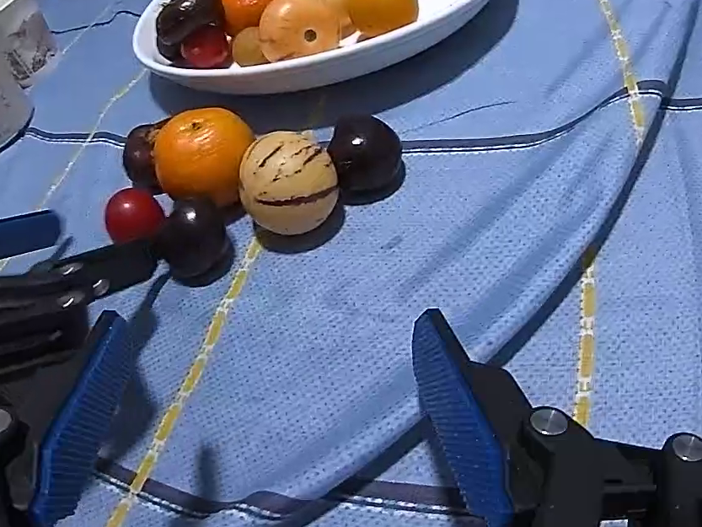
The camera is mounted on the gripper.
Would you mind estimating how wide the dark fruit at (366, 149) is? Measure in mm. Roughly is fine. roughly 28 mm
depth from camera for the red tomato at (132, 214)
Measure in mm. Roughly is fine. roughly 219 mm
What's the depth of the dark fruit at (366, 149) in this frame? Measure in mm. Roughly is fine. roughly 199 mm
